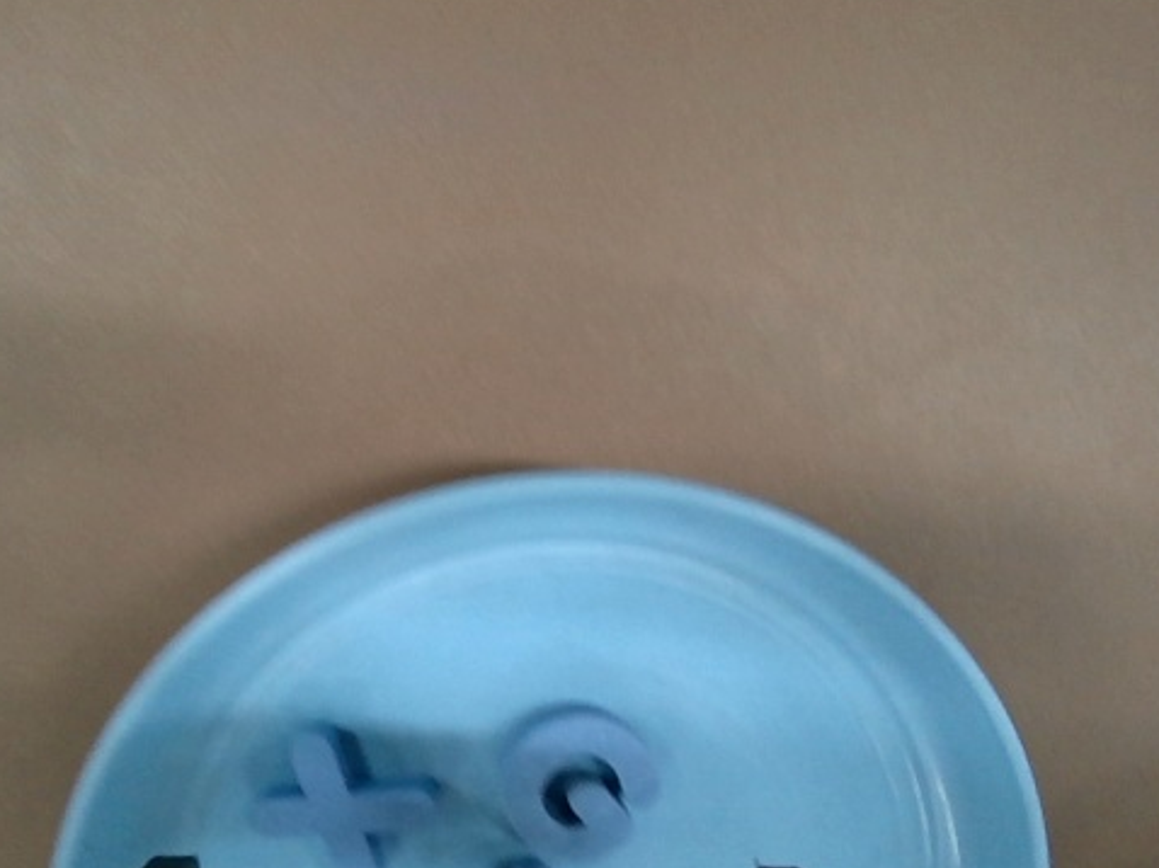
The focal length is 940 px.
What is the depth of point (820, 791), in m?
0.20
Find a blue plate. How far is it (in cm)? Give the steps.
Position in the image: (871, 667)
Opposite edges: (73, 800), (1038, 800)
Apparent size = 1038 - 73 = 965 px
True size ≈ 18.2 cm
Distance = focal length * true size / apparent size = 940 * 18.2 / 965 = 17.7 cm
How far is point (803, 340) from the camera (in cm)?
18.9
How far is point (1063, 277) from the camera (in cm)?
19.1
